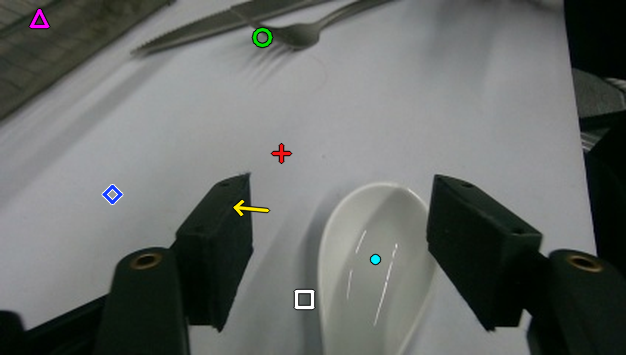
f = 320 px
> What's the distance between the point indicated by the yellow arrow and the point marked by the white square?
Around 5.5 cm
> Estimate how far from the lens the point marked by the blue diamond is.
Around 13.0 cm
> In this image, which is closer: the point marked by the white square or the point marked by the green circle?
The point marked by the white square
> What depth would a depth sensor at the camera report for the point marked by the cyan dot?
Around 12.9 cm
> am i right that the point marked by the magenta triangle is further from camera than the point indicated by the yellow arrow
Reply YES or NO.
YES
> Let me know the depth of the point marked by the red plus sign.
Around 15.2 cm
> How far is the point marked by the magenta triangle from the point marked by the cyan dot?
Around 17.3 cm
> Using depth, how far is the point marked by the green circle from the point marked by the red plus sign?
Around 8.9 cm
